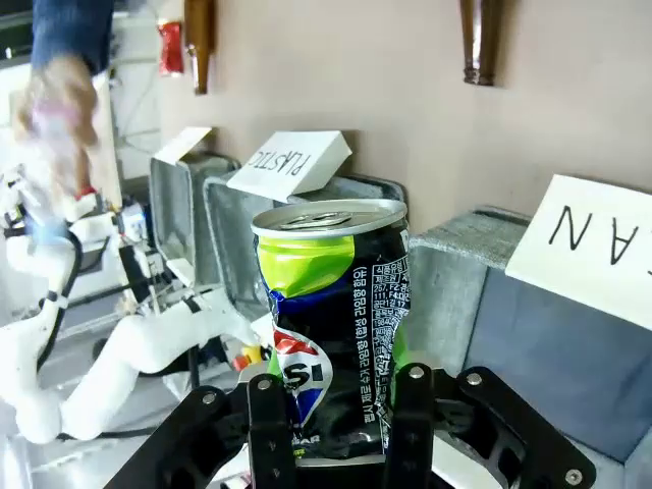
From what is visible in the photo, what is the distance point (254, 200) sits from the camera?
55.8 cm

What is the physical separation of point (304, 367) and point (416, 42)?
0.32 m

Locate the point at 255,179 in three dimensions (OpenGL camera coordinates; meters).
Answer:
(-0.080, 0.081, -0.414)

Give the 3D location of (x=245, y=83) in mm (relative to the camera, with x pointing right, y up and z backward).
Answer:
(-128, 266, -539)

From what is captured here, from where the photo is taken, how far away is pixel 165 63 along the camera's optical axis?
0.67m

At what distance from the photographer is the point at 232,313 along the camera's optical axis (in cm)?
89.0

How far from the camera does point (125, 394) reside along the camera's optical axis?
73.9 centimetres

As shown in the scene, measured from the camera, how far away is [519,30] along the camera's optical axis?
0.23 meters

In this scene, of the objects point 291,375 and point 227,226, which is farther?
point 227,226

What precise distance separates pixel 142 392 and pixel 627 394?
3873 millimetres

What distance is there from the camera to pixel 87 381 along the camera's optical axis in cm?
70.1

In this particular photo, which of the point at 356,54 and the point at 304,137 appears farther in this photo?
the point at 304,137

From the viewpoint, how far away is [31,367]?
25.21 inches

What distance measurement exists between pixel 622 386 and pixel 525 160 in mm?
217

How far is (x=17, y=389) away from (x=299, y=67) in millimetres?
863

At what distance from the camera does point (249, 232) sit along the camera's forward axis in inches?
22.86

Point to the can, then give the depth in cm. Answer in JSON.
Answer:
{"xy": [331, 306], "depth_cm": 10.5}

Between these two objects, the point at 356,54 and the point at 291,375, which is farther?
the point at 356,54
